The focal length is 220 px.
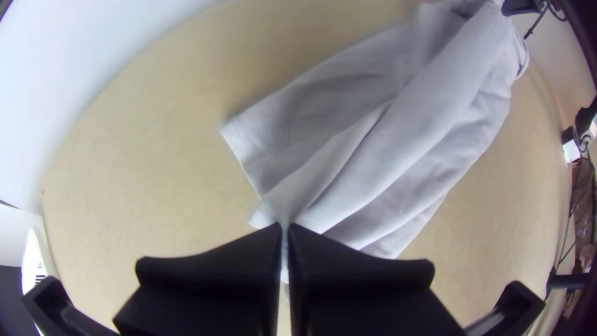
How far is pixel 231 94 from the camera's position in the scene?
0.616ft

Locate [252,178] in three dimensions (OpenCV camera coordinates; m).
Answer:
(-0.024, 0.005, 0.166)

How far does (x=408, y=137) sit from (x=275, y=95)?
0.12m

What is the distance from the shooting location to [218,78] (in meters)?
0.19

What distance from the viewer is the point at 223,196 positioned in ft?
0.54

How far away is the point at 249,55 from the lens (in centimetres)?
19.9

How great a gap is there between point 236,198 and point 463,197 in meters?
0.21

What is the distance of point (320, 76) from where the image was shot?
7.32 inches

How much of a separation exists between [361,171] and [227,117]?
122 millimetres

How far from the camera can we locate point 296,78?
7.39 inches

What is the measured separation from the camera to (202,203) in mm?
164

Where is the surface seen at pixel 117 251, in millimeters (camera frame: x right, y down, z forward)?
(-166, 80, 157)

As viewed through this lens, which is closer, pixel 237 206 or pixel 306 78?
pixel 237 206

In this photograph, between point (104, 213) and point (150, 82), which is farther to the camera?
point (150, 82)

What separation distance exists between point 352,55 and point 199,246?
0.760 feet

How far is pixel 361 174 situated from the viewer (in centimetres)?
13.1

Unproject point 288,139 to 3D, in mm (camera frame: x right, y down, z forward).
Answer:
(4, -26, 170)

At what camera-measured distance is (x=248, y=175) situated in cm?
16.7

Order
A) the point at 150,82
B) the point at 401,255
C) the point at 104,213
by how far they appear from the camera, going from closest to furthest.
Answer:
the point at 401,255 < the point at 104,213 < the point at 150,82

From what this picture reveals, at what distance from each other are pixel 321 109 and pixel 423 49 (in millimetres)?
158

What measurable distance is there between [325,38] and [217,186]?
191 mm

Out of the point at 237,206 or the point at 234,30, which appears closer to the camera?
the point at 237,206

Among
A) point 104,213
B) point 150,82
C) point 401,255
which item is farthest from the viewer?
point 150,82
